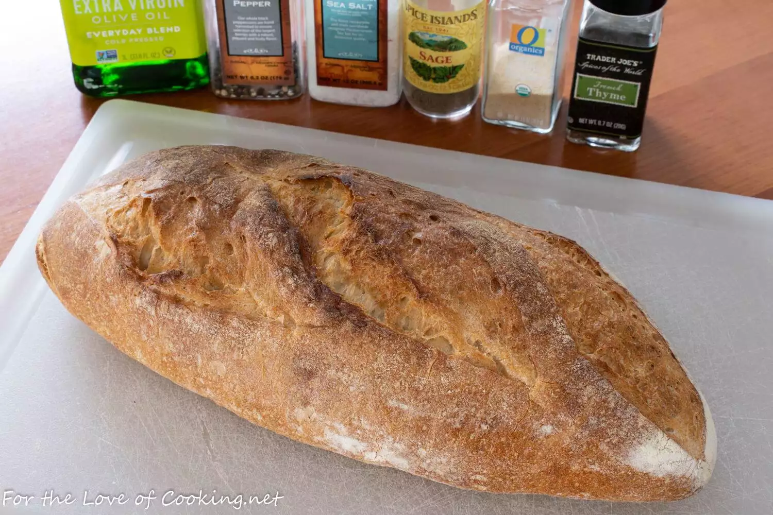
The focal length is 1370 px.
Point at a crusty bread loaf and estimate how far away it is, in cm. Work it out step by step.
Location: (380, 323)
Edge pixels: (55, 216), (714, 439)
Span in pixels = sqrt((714 - 55)^2 + (439 - 216)^2) = 696 px
Real span ≈ 31.0 cm
Distance = focal length * real span / span in pixels = 1370 * 31.0 / 696 = 61.0 cm
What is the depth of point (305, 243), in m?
0.63
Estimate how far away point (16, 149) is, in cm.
76.5
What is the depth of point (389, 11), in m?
0.74
